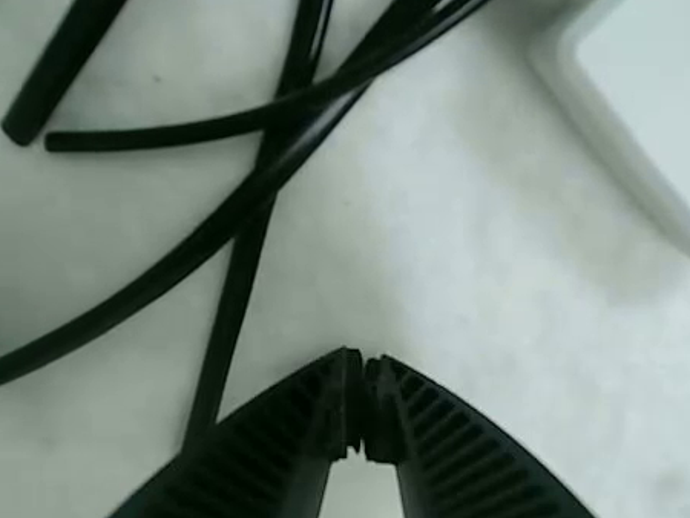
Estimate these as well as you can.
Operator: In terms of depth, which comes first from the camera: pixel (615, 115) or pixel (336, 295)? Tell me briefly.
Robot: Pixel (615, 115) is closest.
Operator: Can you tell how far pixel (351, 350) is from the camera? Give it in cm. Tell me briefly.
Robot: 12.7 centimetres, roughly.
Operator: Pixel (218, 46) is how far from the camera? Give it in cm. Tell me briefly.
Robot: Looks like 11.7 centimetres.
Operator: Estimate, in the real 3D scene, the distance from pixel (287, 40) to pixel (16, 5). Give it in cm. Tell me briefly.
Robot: Straight line: 4.4 centimetres.
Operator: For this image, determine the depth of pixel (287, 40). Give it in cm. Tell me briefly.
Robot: Somewhere near 11.6 centimetres.
